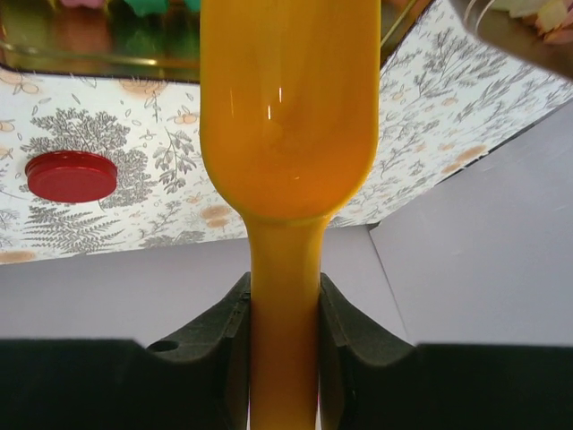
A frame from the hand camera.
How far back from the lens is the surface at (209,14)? 88 millimetres
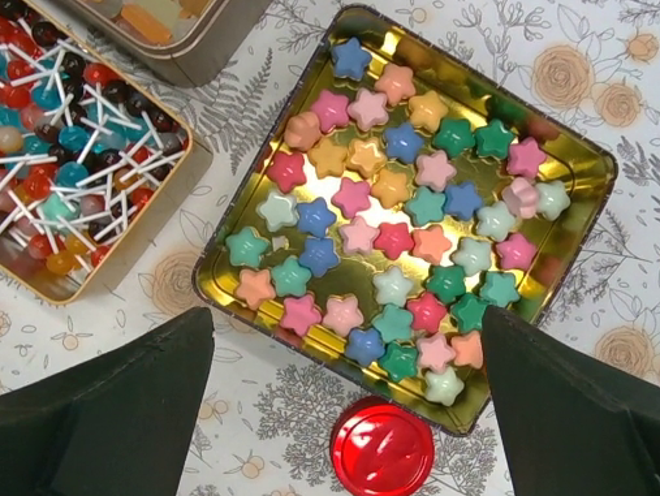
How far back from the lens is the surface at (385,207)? 297 millimetres
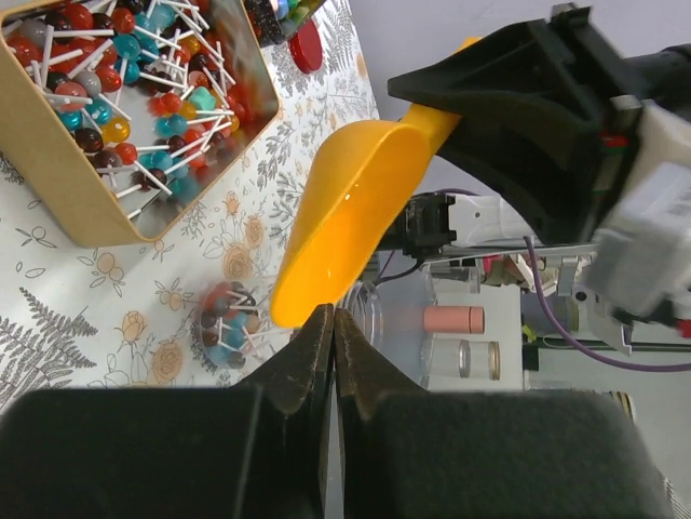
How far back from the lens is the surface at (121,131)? 250 millimetres
